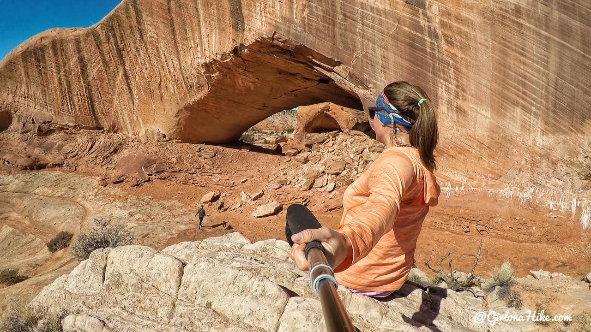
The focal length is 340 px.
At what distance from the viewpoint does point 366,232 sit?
3.46 feet

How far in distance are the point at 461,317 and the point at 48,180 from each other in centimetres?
1332

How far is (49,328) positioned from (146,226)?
22.9ft

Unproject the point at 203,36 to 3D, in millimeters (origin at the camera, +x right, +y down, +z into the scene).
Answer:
(-2627, -3725, 9617)

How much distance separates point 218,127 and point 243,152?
139 cm

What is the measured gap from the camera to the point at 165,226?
9.20m

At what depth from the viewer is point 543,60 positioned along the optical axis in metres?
5.64

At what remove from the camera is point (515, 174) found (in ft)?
21.3

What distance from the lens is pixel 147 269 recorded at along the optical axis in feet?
8.82

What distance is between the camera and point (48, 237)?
919cm

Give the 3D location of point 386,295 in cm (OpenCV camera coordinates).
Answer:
(56, 81, 208)

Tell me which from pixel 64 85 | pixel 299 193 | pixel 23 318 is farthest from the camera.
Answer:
pixel 64 85

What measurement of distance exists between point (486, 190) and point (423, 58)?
299 centimetres

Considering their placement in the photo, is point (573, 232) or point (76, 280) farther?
point (573, 232)

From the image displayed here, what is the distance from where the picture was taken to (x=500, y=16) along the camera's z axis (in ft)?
19.1

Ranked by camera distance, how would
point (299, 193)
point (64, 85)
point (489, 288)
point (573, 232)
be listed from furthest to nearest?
point (64, 85) → point (299, 193) → point (573, 232) → point (489, 288)

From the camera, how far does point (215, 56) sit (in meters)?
9.56

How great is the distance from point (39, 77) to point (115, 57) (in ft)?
10.5

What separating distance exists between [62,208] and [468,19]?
11.6 m

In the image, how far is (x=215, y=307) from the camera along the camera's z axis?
2.26m

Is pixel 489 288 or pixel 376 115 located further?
pixel 489 288

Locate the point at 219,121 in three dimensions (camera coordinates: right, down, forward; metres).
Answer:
(-2.85, -1.65, 12.59)
